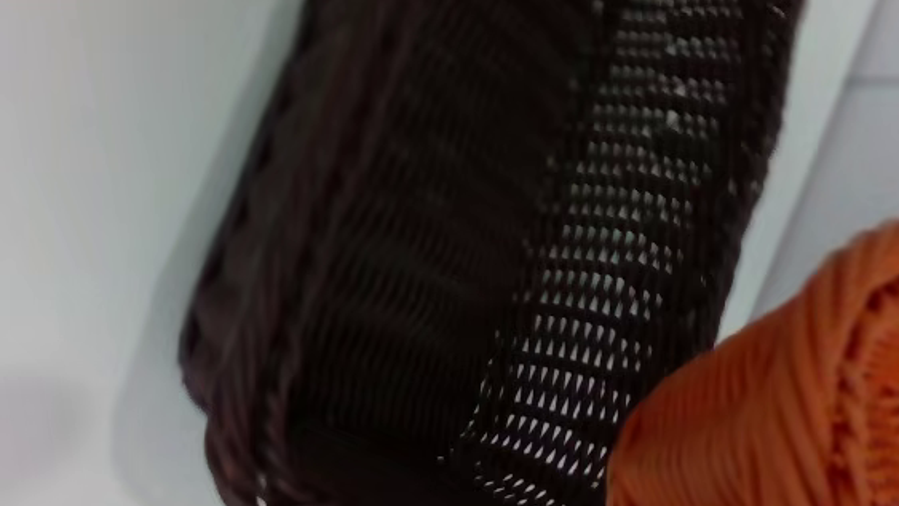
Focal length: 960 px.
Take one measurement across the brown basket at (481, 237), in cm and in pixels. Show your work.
Actual size ≈ 19.1 cm
Opposite edges: (263, 126), (732, 273)
Size in the image = sqrt((732 - 263)^2 + (273 - 126)^2) = 491 px
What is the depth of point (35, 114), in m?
0.280
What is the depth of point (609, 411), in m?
0.393
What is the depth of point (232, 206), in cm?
32.7
